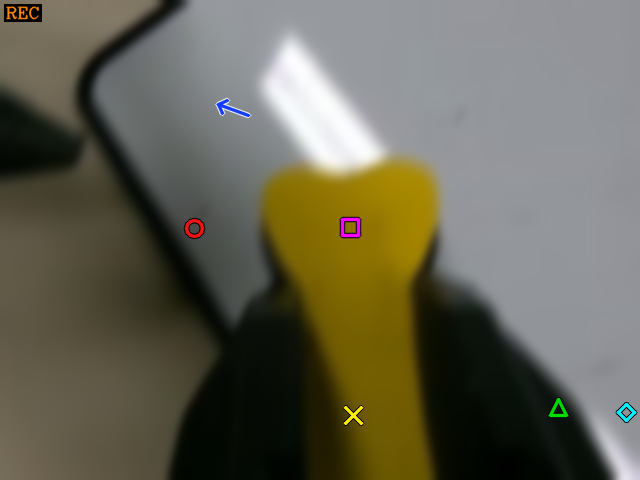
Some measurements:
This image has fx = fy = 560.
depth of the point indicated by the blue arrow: 13.0 cm
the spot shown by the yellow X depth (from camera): 9.1 cm
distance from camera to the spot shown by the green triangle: 6.6 cm
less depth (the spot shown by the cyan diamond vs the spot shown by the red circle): The spot shown by the cyan diamond
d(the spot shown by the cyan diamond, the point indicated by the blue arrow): 10.5 cm
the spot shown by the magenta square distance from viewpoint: 10.3 cm
